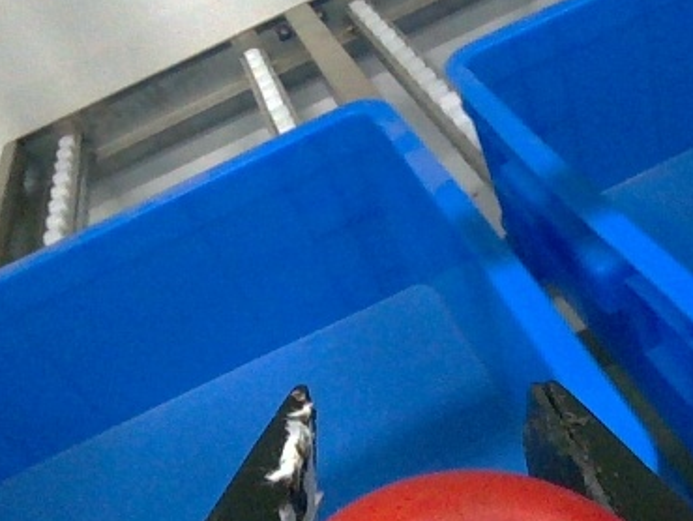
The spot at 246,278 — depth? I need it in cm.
around 52.1 centimetres
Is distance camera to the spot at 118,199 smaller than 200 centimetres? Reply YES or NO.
YES
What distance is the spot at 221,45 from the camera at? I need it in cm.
around 108.8 centimetres
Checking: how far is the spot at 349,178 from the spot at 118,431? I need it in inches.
around 10.1 inches
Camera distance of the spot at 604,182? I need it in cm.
around 56.1 centimetres
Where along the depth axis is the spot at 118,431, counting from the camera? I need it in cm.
around 56.1 centimetres
